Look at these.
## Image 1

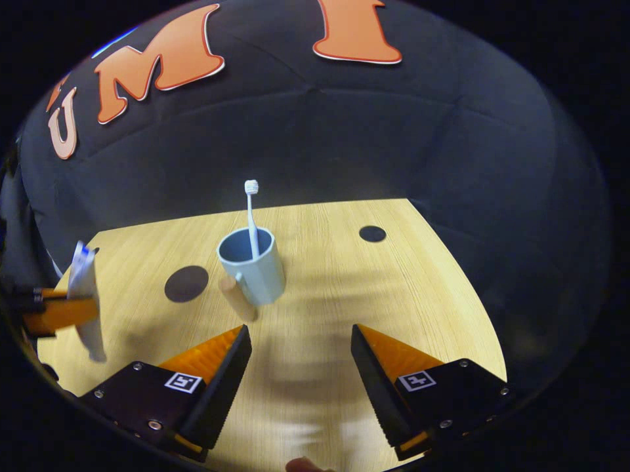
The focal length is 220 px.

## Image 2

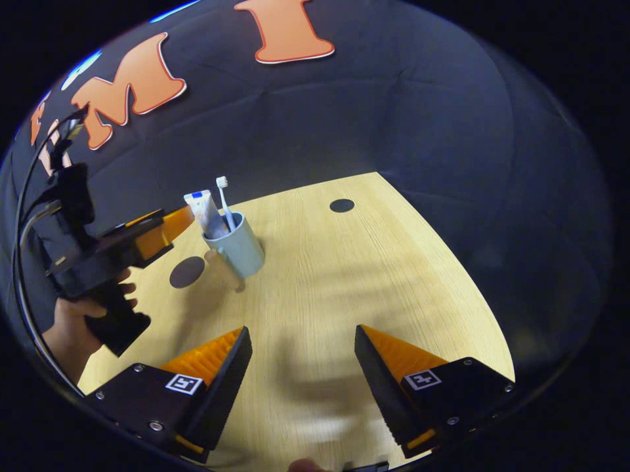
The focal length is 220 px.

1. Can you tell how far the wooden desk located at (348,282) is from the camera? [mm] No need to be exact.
284
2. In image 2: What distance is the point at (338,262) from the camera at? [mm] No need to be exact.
318
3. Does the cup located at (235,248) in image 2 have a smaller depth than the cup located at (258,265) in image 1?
nope
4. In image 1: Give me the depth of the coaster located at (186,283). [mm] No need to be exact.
308
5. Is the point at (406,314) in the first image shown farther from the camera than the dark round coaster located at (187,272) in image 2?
nope
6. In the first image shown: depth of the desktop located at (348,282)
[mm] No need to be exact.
300
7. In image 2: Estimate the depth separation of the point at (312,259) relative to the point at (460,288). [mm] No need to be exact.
103
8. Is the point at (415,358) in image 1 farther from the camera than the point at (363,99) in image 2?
nope
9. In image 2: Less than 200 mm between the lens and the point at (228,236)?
nope
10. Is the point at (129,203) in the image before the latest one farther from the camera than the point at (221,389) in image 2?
yep
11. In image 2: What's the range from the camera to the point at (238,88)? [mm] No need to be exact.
307
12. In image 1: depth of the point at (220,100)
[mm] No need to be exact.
282
